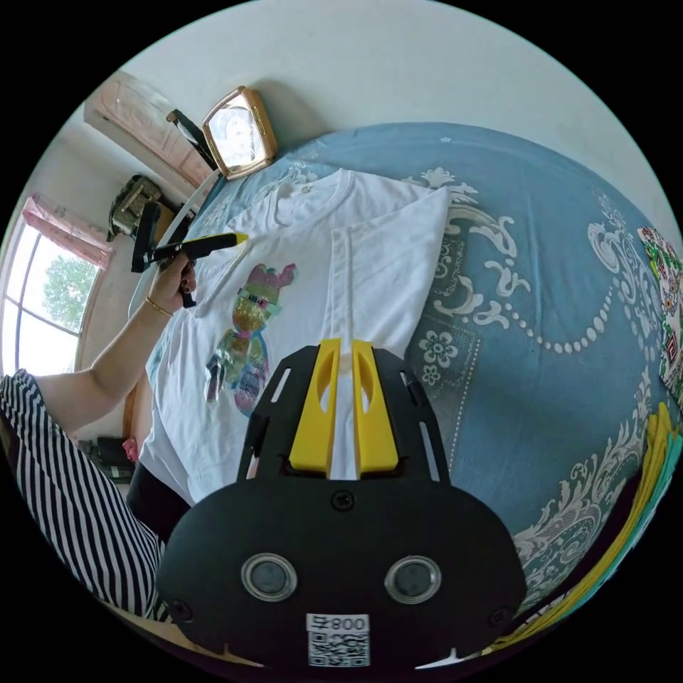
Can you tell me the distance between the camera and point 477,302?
223mm

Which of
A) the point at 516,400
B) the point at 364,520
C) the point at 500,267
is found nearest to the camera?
the point at 364,520

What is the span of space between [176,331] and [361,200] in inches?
25.06

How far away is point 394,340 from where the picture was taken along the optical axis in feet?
0.79

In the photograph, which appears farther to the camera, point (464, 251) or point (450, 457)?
point (464, 251)

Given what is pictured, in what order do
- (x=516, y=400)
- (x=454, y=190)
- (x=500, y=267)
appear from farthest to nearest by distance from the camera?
1. (x=454, y=190)
2. (x=500, y=267)
3. (x=516, y=400)

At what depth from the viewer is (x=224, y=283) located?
0.46m

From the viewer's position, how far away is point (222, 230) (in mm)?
592

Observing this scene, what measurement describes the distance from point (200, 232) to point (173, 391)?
0.74 metres

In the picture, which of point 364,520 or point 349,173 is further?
point 349,173

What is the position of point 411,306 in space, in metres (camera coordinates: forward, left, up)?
(0.244, -0.087, 0.050)

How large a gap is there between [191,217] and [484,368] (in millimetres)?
3044

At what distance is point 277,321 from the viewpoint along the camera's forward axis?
339 mm

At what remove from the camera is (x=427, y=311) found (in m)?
0.25

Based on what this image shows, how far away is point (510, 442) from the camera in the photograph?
0.16 meters

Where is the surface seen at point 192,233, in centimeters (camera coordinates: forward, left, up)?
(76.5, 79.6, 59.1)

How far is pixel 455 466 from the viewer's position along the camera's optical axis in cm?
18.3

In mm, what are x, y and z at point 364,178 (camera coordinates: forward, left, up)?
(355, -46, 378)

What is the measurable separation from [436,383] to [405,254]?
0.637ft

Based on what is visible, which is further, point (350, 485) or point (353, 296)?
point (353, 296)

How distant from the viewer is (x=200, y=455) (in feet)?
1.09

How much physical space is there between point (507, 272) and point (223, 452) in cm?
56.2

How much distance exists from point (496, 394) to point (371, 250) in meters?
0.28
